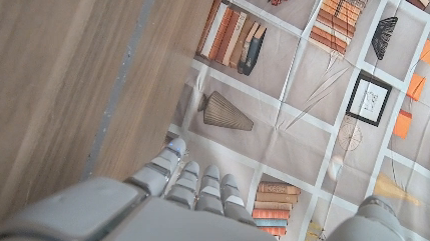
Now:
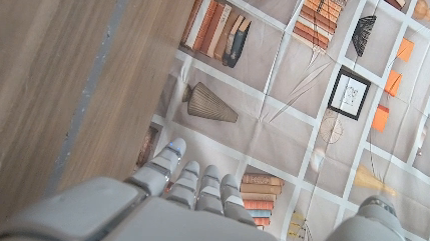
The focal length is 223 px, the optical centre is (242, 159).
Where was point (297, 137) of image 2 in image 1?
[314, 145]
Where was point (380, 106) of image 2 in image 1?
[402, 111]
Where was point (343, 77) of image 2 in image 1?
[362, 82]
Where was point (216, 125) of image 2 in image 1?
[231, 133]
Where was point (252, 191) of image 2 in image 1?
[267, 200]
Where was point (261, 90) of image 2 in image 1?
[276, 97]
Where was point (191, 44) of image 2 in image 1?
[207, 53]
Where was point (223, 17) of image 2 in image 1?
[238, 25]
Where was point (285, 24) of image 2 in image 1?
[301, 29]
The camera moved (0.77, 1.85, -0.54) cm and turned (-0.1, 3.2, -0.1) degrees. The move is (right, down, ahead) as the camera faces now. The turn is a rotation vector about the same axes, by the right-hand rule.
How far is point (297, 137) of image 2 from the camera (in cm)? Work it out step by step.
Match in image 1: (314, 145)
Lens distortion: small
Corrected for the turn = (314, 145) rotated by (0.1, -3.2, 0.1) degrees = (301, 145)
Shift in y = 145 - 137 = 8 px, too small to triangulate
Depth by eye ~ 57.5 cm
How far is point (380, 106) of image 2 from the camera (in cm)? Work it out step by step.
Match in image 1: (402, 111)
Lens distortion: small
Corrected for the turn = (402, 111) rotated by (0.1, -3.2, 0.1) degrees = (384, 113)
Shift in y = 113 - 106 = 7 px, too small to triangulate
Depth by eye ~ 61.5 cm
